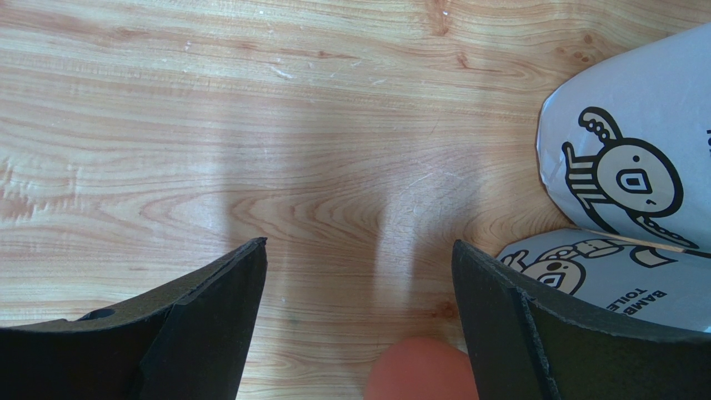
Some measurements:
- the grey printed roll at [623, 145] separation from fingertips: 119 mm.
